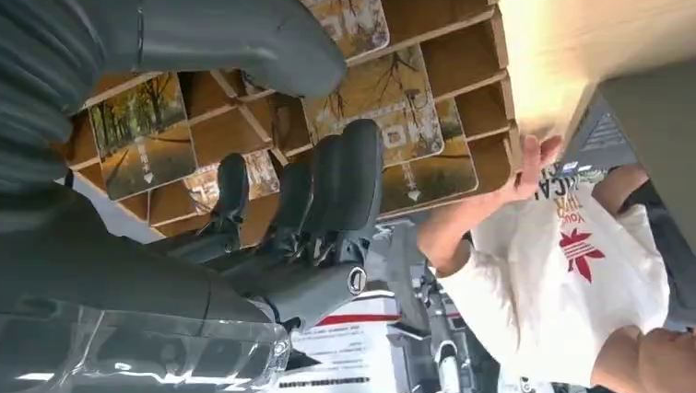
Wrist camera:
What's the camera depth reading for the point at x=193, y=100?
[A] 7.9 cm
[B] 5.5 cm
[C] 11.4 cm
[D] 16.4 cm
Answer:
D
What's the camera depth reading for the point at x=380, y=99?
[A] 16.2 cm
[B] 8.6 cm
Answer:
A
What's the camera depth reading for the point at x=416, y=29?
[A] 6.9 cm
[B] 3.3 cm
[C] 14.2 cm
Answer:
C
